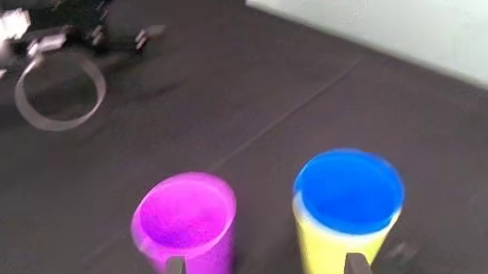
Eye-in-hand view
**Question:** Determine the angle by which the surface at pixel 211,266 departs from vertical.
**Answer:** Approx. 8°

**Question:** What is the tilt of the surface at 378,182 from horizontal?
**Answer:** Approx. 77°

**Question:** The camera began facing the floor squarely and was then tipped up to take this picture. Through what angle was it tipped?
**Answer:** Approx. 49°

